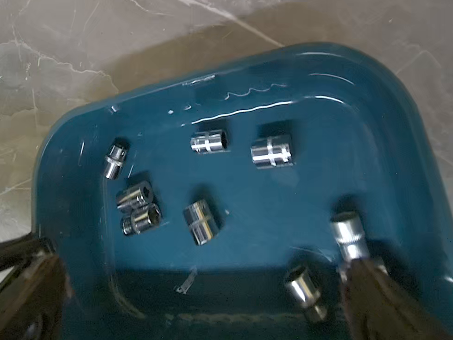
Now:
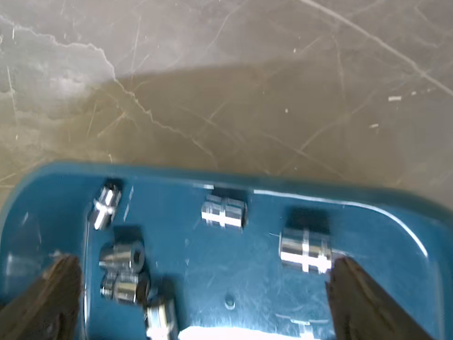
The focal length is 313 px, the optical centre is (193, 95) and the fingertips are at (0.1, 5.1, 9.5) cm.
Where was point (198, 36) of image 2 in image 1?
[185, 66]
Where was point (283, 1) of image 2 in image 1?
[251, 39]
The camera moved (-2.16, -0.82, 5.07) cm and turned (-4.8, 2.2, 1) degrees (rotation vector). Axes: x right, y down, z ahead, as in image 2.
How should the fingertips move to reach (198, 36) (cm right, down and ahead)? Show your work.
Match in image 1: (185, 66)
Lens distortion: small
With the camera's turn undone = (185, 66) rotated by (4.8, -2.2, -1) degrees = (172, 39)
Shift in x = 172 - 198 = -26 px
Pixels from centre = 172 - 193 = -21 px
Depth = (focal length * move right - pixels from centre * move ahead) / shift = (313 * (-2.16) - (-21) * 5.07) / (-26) = (-676.08 - (-106.47)) / (-26) = -569.61 / (-26) = 21.9 cm
Right of the camera: about 0.3 cm
Down from the camera: about -3.8 cm
Offset = (right, down, depth) - fingertips = (0.3, -3.8, 21.9) - (0.1, 5.1, 9.5) = (0.2, -8.9, 12.4) cm
If I closed now, would that point be between the fingertips? no
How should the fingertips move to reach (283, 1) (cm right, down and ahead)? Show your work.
Match in image 1: (251, 39)
Lens distortion: small
With the camera's turn undone = (251, 39) rotated by (4.8, -2.2, -1) degrees = (238, 11)
Shift in x = 238 - 283 = -45 px
Pixels from centre = 238 - 193 = 45 px
Depth = (focal length * move right - pixels from centre * move ahead) / shift = (313 * (-2.16) - 45 * 5.07) / (-45) = (-676.08 - 228.15) / (-45) = -904.23 / (-45) = 20.1 cm
Right of the camera: about 5.8 cm
Down from the camera: about -5.6 cm
Offset = (right, down, depth) - fingertips = (5.8, -5.6, 20.1) - (0.1, 5.1, 9.5) = (5.7, -10.7, 10.6) cm
If I closed now, would that point be between the fingertips? no
